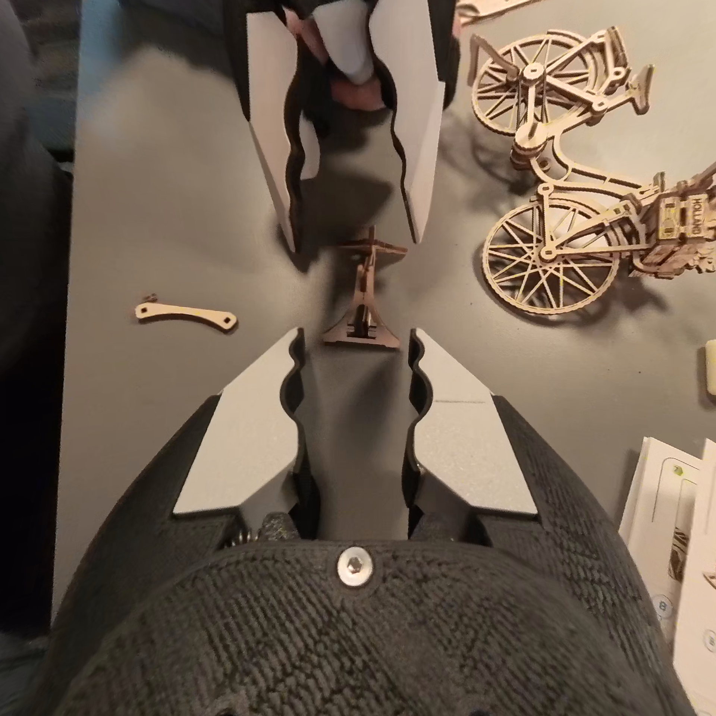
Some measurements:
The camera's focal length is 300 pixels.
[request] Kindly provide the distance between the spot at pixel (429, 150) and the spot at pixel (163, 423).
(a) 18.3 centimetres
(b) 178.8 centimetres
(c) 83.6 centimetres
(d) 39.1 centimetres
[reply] (a)
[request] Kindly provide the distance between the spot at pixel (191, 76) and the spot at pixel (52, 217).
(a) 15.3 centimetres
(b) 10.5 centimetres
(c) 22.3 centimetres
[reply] (a)
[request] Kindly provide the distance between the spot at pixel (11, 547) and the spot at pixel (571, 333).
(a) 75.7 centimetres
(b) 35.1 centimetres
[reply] (b)
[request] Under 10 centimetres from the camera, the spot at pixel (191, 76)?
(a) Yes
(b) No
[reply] (b)
